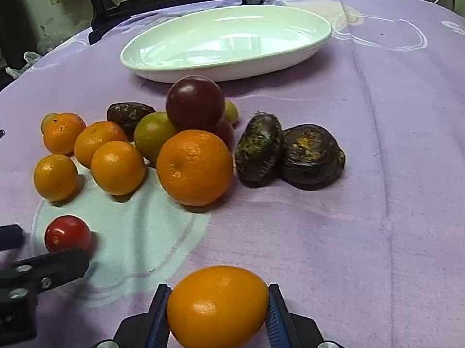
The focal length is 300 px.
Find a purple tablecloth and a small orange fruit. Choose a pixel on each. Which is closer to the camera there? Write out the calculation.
Purple tablecloth: at (437, 201), depth ~ 15.1 cm
Small orange fruit: at (217, 309), depth ~ 9.7 cm
Compare the depths: 9.7 < 15.1
Closer to the camera: small orange fruit
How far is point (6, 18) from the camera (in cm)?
101.4
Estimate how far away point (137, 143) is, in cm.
20.2
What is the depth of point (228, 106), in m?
0.219
